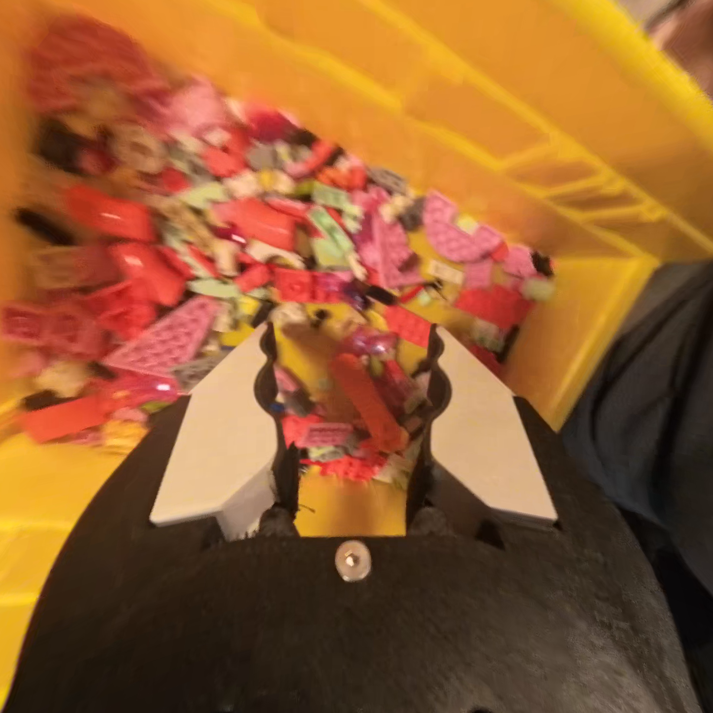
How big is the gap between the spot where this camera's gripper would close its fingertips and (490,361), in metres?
0.099

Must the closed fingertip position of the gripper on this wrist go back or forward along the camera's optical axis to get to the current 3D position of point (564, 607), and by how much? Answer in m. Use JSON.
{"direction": "back", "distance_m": 0.107}

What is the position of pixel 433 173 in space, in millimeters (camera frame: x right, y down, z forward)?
(35, -84, 137)

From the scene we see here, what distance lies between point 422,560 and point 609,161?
128mm

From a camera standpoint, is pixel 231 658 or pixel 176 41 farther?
pixel 176 41

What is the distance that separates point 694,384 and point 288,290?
0.287 meters

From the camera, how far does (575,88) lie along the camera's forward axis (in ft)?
0.250

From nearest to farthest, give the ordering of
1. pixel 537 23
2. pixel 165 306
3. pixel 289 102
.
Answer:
pixel 537 23 → pixel 289 102 → pixel 165 306

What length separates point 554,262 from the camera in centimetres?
18.8

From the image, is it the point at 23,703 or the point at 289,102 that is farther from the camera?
the point at 289,102

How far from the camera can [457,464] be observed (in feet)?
0.230

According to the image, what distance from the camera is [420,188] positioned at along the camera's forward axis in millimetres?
155

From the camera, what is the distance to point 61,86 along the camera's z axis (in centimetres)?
10.9

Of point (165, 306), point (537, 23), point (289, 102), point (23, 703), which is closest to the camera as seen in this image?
point (23, 703)

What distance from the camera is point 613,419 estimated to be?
0.275 meters

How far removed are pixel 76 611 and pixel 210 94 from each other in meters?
0.159

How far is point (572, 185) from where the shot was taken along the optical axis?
4.43 inches

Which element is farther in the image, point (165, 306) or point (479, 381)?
point (165, 306)

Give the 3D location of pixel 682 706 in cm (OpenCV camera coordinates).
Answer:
(4.3, 4.6, 4.0)

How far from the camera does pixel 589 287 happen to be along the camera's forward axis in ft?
0.548

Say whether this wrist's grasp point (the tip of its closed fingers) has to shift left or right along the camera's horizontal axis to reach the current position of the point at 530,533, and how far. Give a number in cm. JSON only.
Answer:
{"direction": "right", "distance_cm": 3.4}

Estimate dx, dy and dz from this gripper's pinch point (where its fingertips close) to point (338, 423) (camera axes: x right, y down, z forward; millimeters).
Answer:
(-11, 57, 33)

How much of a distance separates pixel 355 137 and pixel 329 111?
0.053ft

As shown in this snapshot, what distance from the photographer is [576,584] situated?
0.051 m

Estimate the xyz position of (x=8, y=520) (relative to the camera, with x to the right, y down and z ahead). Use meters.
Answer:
(-0.137, 0.065, 0.118)

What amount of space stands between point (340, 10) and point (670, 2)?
0.167m

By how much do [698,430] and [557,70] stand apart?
0.845 ft
